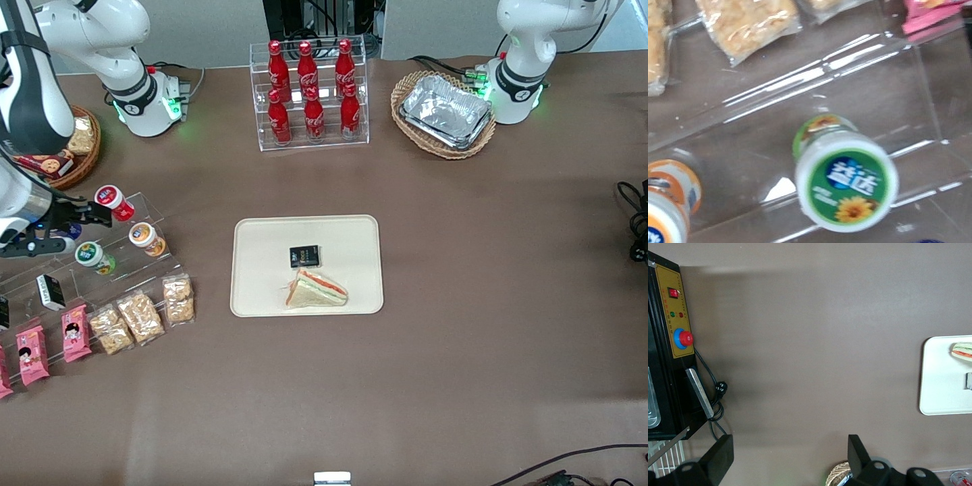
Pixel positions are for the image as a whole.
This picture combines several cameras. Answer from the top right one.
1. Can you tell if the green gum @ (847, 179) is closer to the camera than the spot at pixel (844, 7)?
Yes.
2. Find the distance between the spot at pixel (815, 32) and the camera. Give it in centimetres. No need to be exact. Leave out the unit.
36
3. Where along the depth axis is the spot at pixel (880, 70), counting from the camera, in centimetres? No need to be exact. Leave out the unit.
37
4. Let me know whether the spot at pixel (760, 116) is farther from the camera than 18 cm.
Yes.
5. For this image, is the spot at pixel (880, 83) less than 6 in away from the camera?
No.
